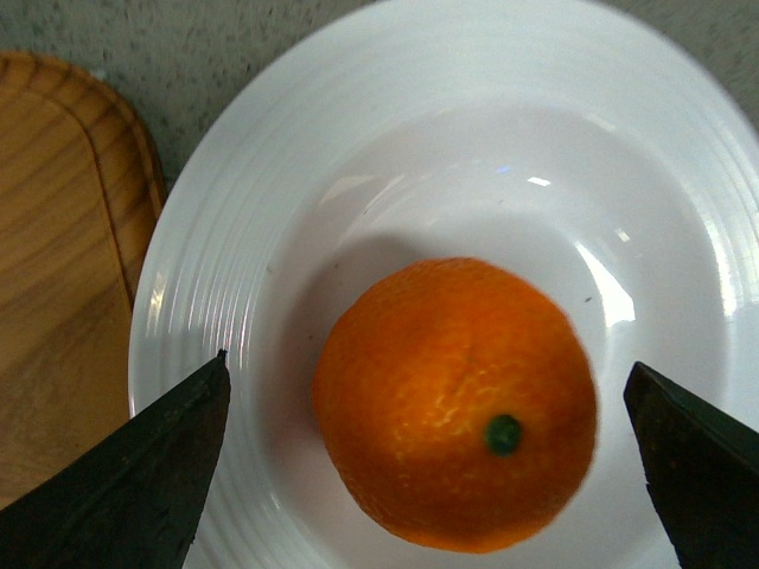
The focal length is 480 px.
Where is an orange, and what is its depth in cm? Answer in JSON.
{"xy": [455, 402], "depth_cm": 9.2}
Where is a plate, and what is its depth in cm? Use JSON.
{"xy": [474, 142], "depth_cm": 14.9}
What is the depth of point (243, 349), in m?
0.124
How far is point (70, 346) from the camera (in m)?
0.131
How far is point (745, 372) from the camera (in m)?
0.157
